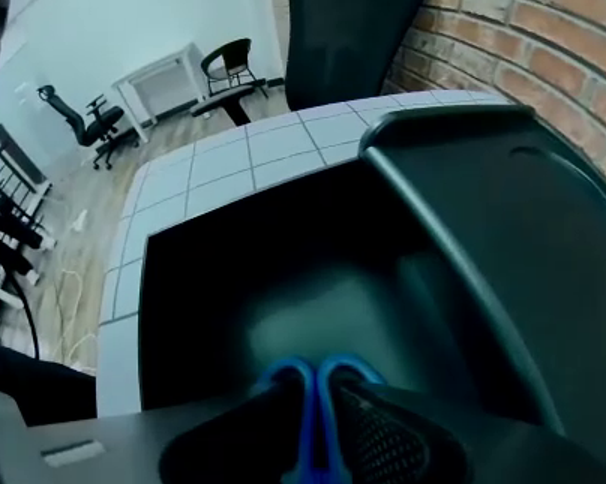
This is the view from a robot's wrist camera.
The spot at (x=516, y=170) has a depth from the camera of 9 centimeters.
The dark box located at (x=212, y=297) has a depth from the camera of 15 centimeters.
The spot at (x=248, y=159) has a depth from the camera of 23 centimeters.
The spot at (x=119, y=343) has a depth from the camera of 14 centimeters.
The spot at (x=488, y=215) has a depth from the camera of 8 centimeters.
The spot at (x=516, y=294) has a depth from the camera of 6 centimeters.
